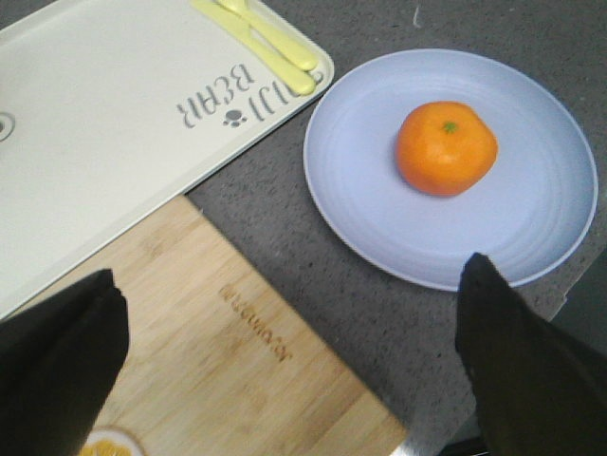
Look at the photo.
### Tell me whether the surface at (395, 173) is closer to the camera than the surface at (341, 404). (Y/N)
N

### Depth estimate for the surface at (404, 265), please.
about 33.0 centimetres

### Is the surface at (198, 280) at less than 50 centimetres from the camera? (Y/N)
Y

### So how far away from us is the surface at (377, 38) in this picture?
about 45.9 centimetres

